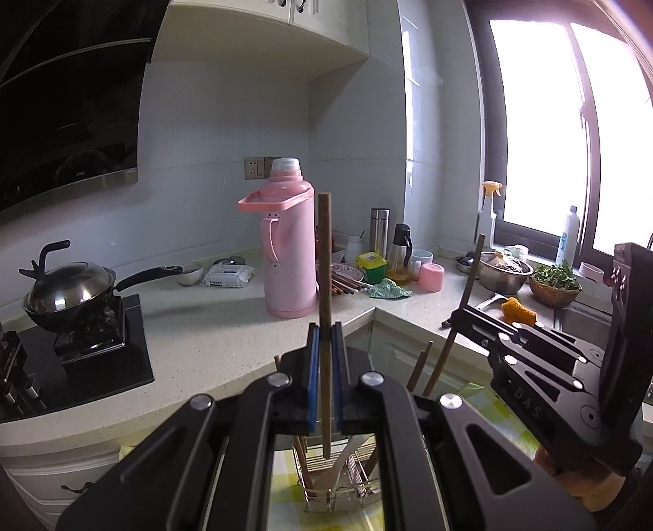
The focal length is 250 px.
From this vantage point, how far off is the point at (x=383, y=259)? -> approximately 30.3in
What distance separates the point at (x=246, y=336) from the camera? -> approximately 21.0in
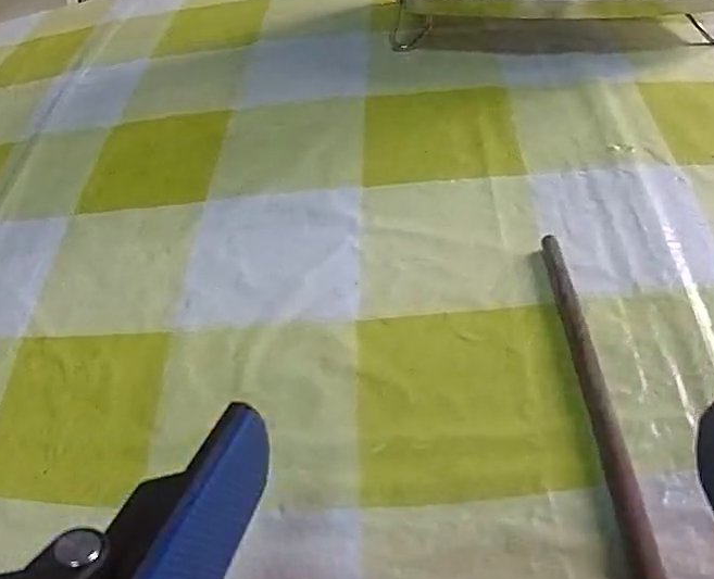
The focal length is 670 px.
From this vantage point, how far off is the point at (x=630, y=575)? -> approximately 5.1in
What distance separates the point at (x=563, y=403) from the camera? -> approximately 6.4in
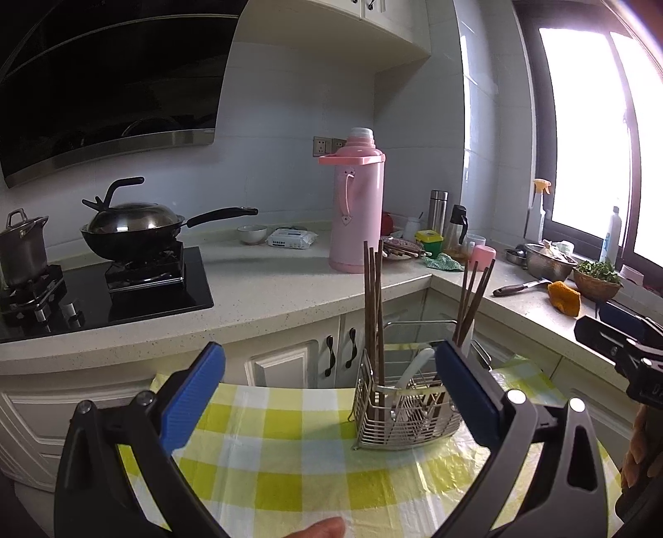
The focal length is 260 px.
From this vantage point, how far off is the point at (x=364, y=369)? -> approximately 11.1in
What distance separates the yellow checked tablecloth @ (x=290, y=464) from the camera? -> approximately 10.4in
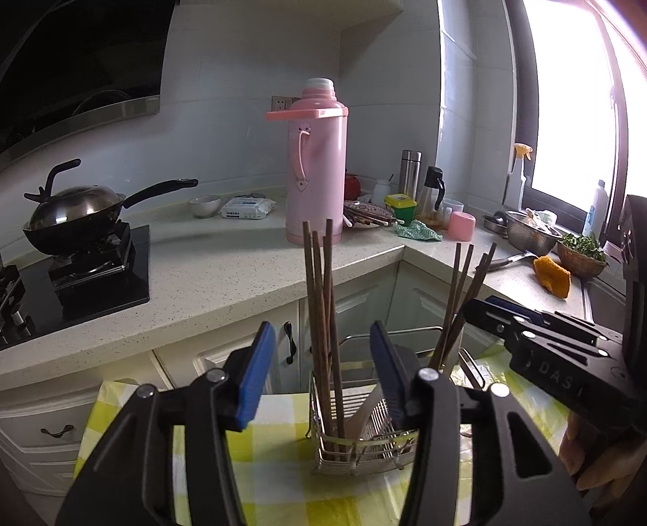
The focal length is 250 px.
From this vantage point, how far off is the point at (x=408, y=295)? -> approximately 25.2in
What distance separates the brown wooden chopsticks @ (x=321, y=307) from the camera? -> approximately 7.2in
